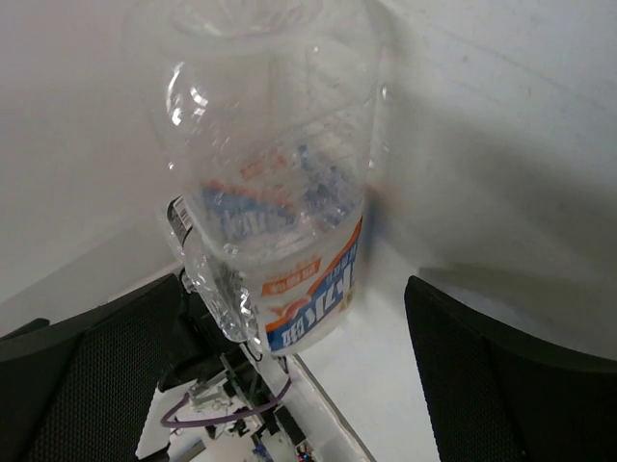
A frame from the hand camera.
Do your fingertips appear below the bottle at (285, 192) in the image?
Yes
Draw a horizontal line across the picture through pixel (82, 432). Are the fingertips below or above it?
Above
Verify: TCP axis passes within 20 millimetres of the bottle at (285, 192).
No
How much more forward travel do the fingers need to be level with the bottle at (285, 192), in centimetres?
About 1.1 centimetres
